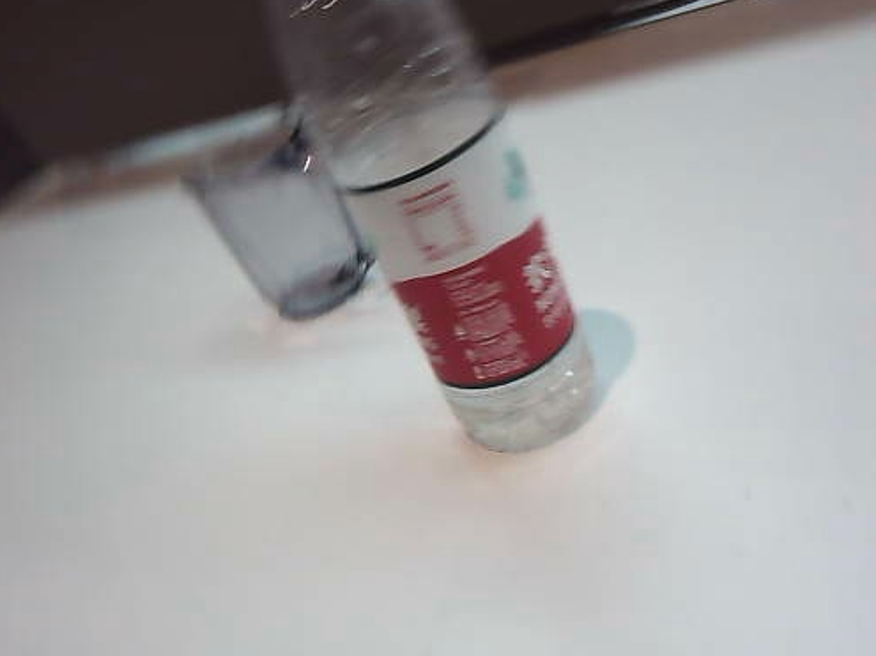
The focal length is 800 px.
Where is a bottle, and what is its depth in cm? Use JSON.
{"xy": [475, 273], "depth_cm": 27.1}
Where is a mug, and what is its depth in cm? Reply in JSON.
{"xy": [280, 228], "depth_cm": 46.9}
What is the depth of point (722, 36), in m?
0.565
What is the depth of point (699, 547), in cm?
26.4
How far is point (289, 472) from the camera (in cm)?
39.9
